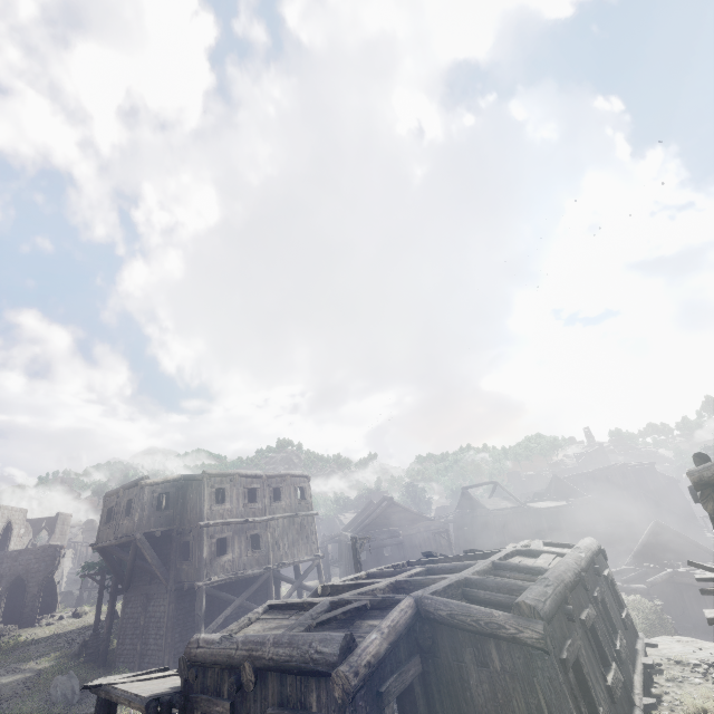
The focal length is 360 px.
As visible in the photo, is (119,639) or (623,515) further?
(623,515)

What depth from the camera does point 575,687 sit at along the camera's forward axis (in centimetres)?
597

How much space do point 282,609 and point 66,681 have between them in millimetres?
16974

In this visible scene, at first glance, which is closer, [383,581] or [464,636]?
[464,636]

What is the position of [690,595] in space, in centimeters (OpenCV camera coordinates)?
(2253, 1612, 2416)

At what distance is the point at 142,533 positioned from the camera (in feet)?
63.6

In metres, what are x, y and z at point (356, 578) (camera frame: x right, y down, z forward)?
(-0.02, 7.63, 12.30)

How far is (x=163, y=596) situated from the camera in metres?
19.5

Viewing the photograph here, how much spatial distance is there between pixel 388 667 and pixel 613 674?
5514 mm

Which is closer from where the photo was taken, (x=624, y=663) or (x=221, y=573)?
(x=624, y=663)

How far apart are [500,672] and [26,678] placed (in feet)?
98.3

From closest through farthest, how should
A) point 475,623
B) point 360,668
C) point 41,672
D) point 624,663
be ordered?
point 360,668 → point 475,623 → point 624,663 → point 41,672

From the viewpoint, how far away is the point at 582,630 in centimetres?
771

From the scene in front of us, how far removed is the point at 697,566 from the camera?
9602 millimetres

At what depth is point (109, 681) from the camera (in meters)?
8.18

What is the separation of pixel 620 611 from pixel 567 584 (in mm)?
5701

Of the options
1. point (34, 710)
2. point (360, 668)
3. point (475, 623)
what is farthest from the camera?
point (34, 710)

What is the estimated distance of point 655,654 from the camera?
12.1 meters

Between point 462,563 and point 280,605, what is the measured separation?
18.1 ft

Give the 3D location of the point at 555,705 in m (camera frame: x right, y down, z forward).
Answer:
(3.07, 5.40, 5.53)

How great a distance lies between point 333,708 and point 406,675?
147 cm

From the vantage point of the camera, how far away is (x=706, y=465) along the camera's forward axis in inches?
295

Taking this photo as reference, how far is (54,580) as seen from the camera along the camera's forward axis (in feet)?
124
